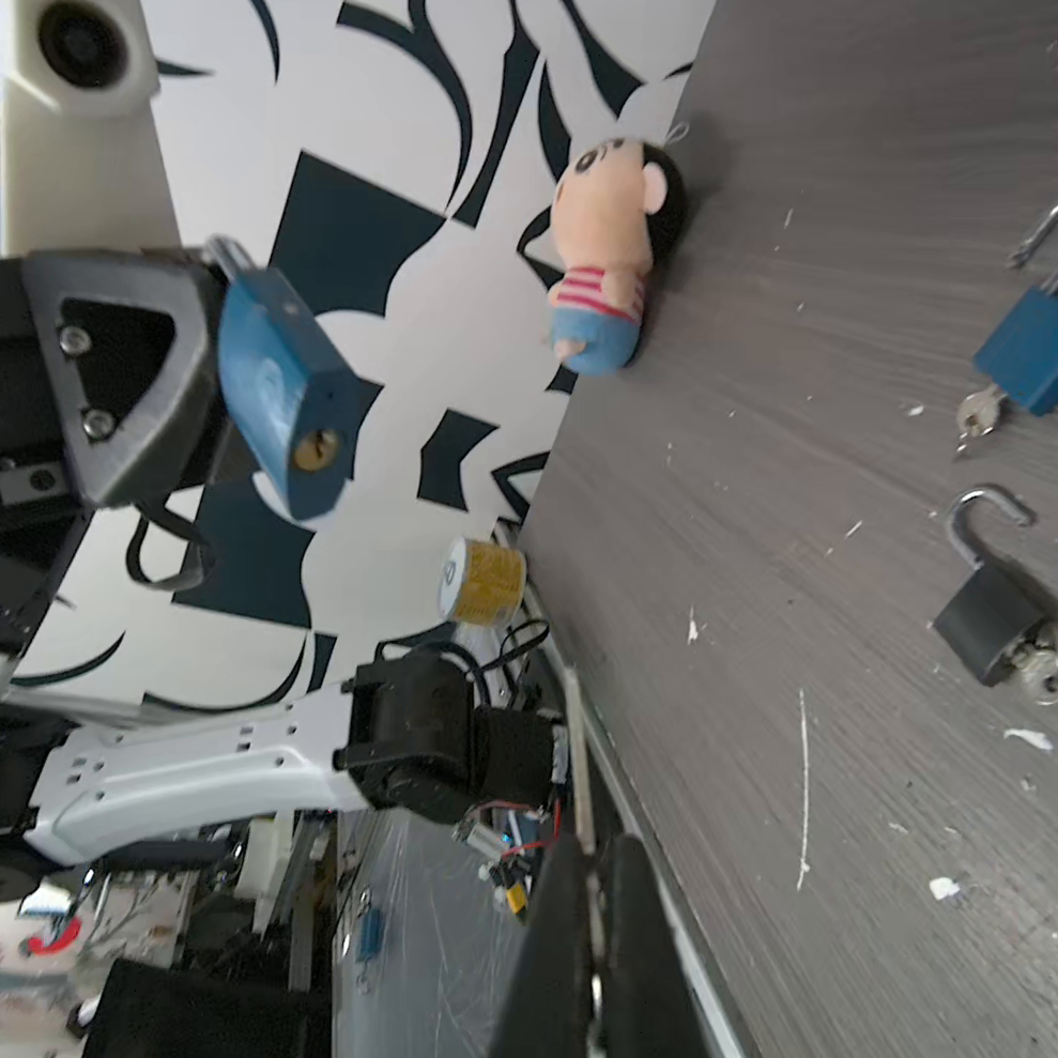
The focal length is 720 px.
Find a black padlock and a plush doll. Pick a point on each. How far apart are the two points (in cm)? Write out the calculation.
Black padlock: pixel (1001, 635), depth ≈ 24.9 cm
Plush doll: pixel (616, 217), depth ≈ 53.9 cm
Offset in the image plane ≈ 26.1 cm
Depth offset = 53.9 - 24.9 = 29.0 cm
Straight-line distance = √(offset in the image plane² + depth offset²) = √(26.1² + 29.0²) = 39.0 cm
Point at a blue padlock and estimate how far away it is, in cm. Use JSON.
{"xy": [1044, 346], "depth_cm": 26.2}
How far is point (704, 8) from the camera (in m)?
0.700
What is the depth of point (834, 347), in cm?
38.3
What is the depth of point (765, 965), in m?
0.319
